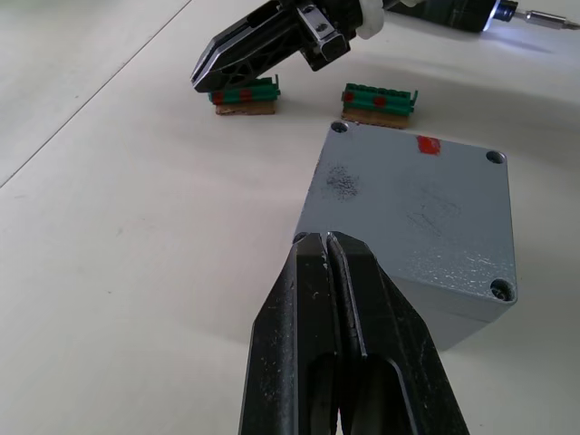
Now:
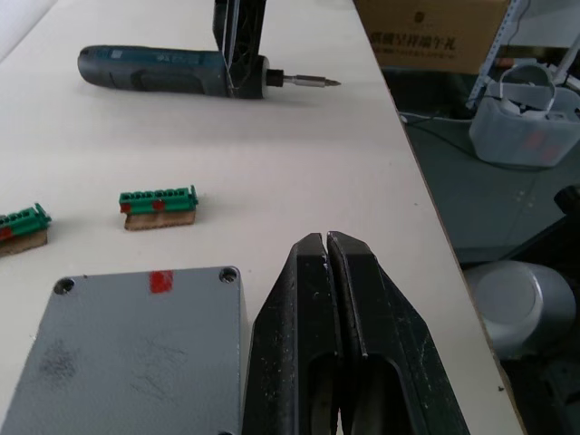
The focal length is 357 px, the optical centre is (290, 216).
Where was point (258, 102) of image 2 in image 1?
[476, 35]
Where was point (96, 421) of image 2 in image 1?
[380, 234]
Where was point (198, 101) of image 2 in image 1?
[414, 22]
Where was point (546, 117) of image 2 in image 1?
out of view
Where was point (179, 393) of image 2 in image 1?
[455, 236]
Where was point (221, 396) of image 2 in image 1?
[495, 251]
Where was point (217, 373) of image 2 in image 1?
[491, 232]
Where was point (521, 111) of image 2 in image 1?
out of view
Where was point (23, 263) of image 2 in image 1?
[250, 124]
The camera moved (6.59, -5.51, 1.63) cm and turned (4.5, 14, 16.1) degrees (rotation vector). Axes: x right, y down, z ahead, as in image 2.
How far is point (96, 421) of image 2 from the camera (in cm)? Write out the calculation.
Same point in image 1: (380, 234)
Lens distortion: small
Without the rotation = (380, 234) rotated by (-4.5, -14, -16.1) degrees = (297, 248)
Shift in x = 297 - 96 = 201 px
Pixels from centre = 297 - 290 = 7 px
Depth = (focal length × move right - pixels from centre × move ahead) / shift = (357 × 6.59 - 7 × 1.63) / 201 = (2352.63 - 11.41) / 201 = 2341.22 / 201 = 11.6 cm
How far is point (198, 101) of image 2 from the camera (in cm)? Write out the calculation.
Same point in image 1: (414, 22)
Lens distortion: small
Without the rotation = (414, 22) rotated by (-4.5, -14, -16.1) degrees = (271, 50)
Shift in x = 271 - 198 = 73 px
Pixels from centre = 271 - 290 = -19 px
Depth = (focal length × move right - pixels from centre × move ahead) / shift = (357 × 6.59 - (-19) × 1.63) / 73 = (2352.63 - (-30.97)) / 73 = 2383.6 / 73 = 32.7 cm
